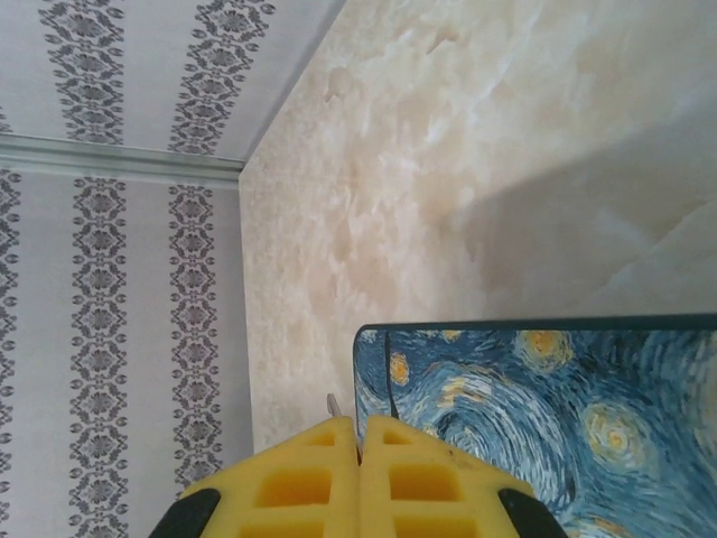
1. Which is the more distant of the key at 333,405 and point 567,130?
The key at 333,405 is farther.
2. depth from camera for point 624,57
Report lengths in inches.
6.6 in from the camera.
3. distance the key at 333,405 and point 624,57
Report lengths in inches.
About 12.8 in, straight-line.
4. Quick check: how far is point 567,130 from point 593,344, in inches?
4.9 in
